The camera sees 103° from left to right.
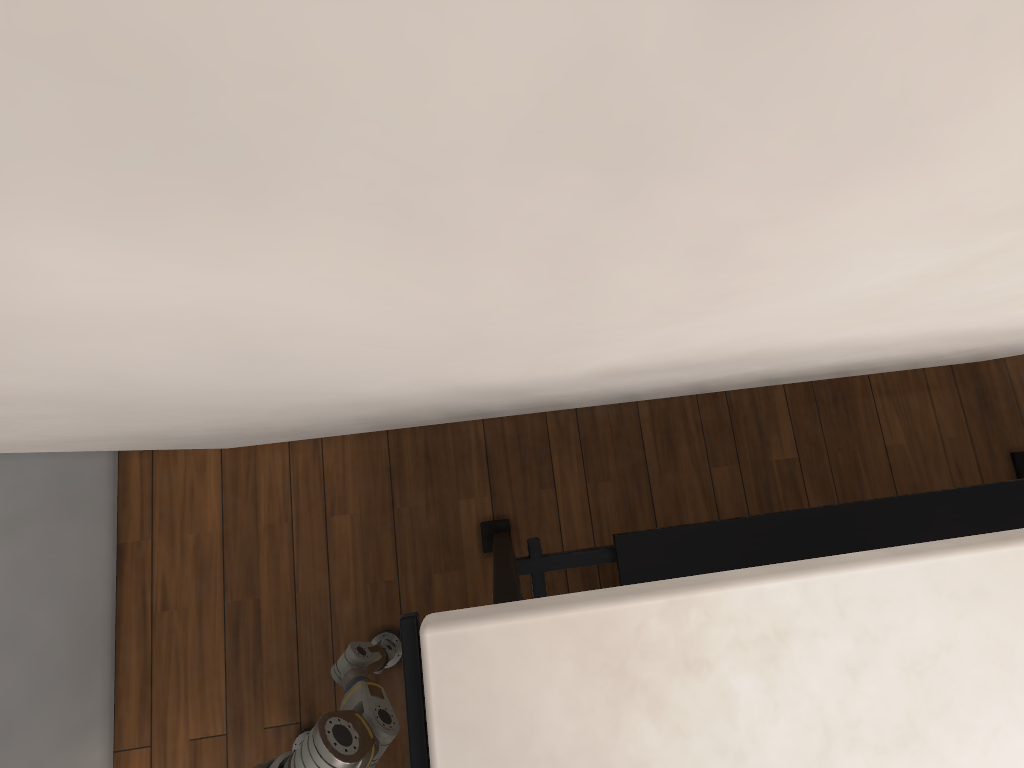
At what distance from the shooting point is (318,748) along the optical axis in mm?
676

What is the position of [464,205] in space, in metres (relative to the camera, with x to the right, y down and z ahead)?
(-0.015, -0.057, 0.129)

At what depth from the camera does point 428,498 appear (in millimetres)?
1244

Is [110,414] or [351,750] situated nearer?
[110,414]

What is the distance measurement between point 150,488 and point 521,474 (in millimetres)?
1111

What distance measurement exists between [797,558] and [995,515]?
0.56m

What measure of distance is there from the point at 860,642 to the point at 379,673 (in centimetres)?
109.4

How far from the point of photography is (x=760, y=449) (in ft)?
4.30

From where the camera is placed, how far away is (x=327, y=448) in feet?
4.11

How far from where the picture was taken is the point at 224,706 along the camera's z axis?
1.14 metres

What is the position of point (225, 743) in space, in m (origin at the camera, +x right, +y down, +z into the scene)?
(-0.795, 0.997, 1.126)

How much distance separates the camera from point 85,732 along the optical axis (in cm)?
104.6

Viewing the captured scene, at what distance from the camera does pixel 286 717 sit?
44.94 inches

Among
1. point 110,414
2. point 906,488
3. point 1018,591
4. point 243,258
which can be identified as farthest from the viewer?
point 906,488

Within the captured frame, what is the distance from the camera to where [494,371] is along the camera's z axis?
1.430 feet

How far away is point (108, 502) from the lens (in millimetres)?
1175

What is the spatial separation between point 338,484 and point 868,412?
1728 mm

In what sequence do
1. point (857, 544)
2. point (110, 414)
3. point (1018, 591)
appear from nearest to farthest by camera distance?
point (110, 414), point (1018, 591), point (857, 544)

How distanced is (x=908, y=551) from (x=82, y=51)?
33.19 inches

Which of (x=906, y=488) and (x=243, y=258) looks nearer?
(x=243, y=258)

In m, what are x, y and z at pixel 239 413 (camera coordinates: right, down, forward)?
(-0.349, 0.038, 0.520)

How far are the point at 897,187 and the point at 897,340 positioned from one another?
0.58 m

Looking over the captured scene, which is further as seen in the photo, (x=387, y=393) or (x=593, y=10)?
(x=387, y=393)
